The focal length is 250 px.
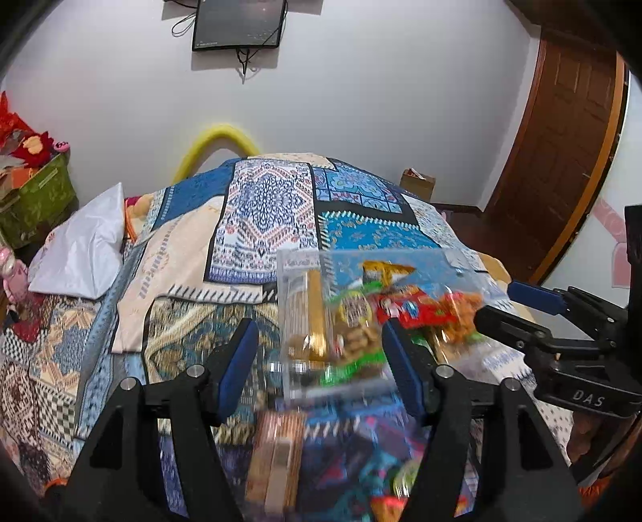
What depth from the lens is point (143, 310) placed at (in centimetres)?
25.4

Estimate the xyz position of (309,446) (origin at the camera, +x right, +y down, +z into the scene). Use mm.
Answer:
(-11, 176, 184)

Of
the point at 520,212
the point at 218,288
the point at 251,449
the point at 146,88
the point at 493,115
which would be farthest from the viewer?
the point at 520,212

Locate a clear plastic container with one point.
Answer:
(353,309)

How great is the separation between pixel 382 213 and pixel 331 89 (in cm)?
95.4

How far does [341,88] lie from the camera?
1.050m

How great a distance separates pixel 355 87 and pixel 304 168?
3.017 feet

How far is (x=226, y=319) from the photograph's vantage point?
0.945 ft

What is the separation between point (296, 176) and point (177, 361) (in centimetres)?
38.8

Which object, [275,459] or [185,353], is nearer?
[275,459]

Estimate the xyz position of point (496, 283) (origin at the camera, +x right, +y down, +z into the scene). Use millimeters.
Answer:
(344, 48, 397)

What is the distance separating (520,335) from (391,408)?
16.8 cm

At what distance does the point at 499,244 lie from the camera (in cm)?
172.1

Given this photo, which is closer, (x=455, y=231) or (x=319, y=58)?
(x=319, y=58)

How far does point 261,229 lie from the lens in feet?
1.279

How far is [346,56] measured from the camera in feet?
3.018

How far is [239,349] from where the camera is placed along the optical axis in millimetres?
89

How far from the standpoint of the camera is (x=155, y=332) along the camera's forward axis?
0.248 metres
